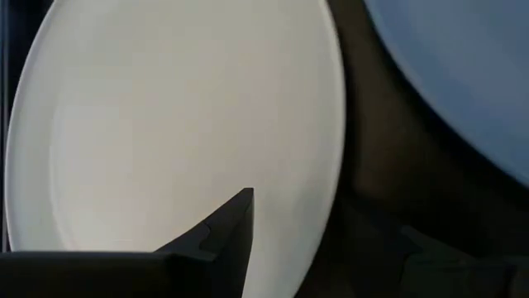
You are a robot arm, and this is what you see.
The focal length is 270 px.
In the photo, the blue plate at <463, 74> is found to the right of the gripper.
